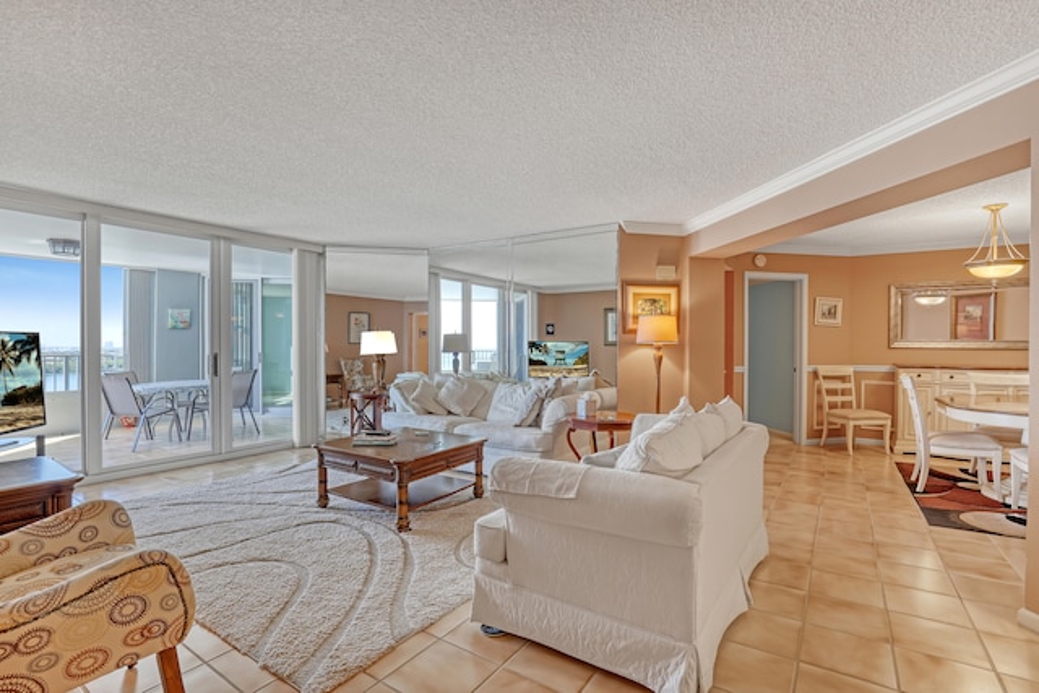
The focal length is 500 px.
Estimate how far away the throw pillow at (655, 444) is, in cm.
190.6
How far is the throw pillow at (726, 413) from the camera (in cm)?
262.3
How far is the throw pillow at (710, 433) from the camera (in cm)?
227.1
